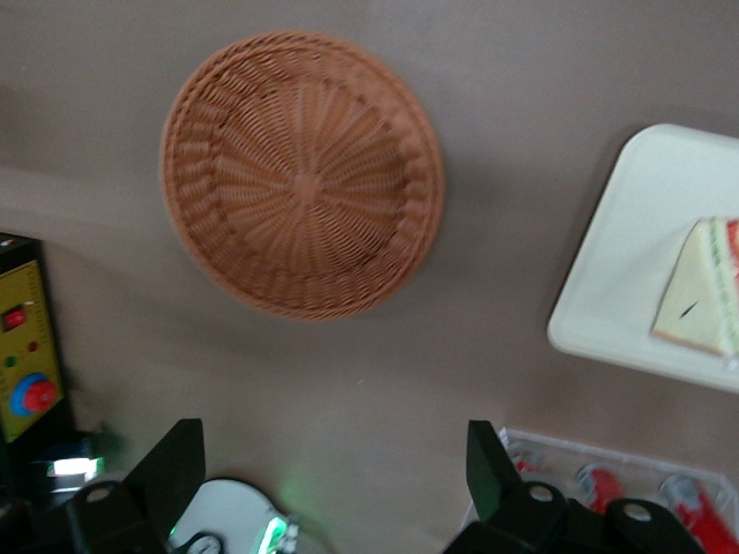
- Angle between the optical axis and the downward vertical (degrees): 25°
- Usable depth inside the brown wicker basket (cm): 4 cm
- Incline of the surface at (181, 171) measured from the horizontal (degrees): 64°
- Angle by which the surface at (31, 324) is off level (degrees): 90°
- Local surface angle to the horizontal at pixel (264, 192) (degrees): 5°
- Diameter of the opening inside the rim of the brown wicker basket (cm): 28 cm
